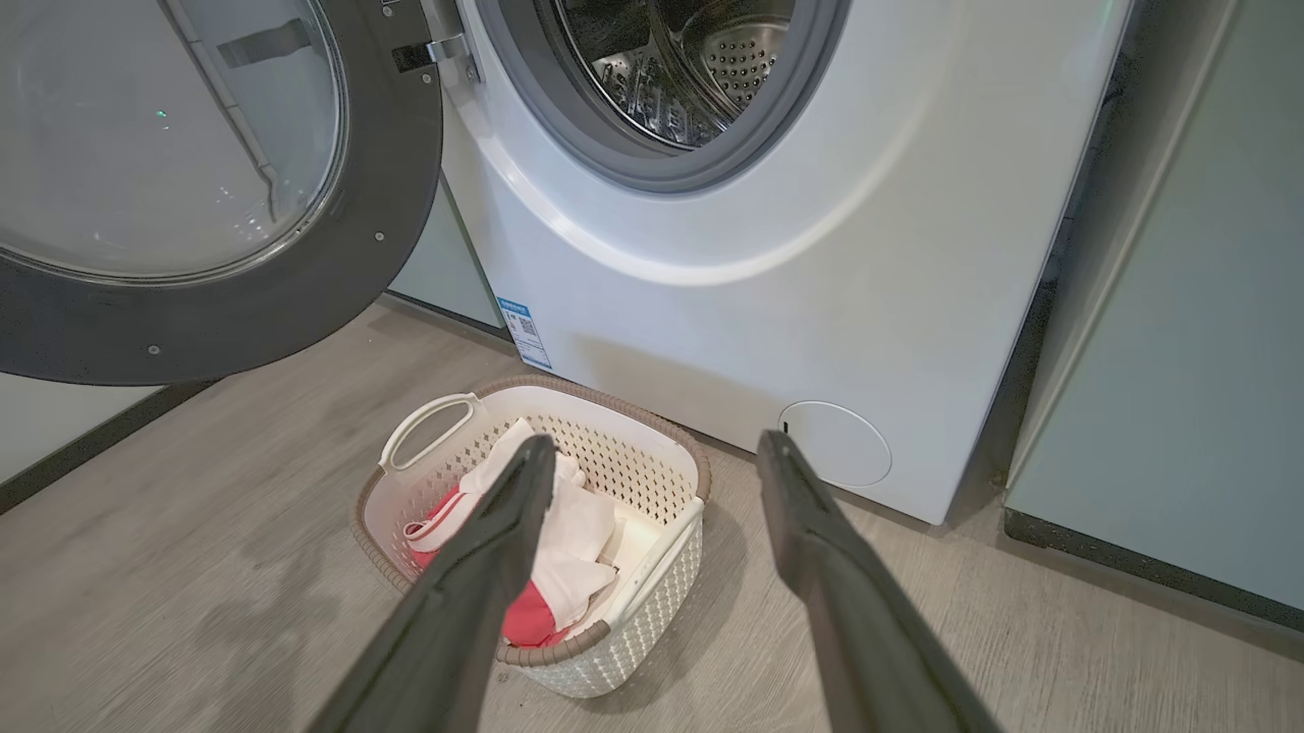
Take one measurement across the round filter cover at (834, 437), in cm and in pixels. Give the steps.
True size ≈ 10.8 cm
Edges: (805, 401), (873, 484)
Size in the image = √((873 − 805)² + (484 − 401)²) = 107 px
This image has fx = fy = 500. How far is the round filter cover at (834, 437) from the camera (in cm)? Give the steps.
Depth = focal length × true size / size in the image = 500 × 10.8 / 107 = 50.5 cm
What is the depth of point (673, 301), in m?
0.486
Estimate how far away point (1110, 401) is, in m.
0.310
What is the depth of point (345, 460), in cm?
71.0
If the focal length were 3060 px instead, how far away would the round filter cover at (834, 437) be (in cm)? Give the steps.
Depth = focal length × true size / size in the image = 3060 × 10.8 / 107 = 308.9 cm
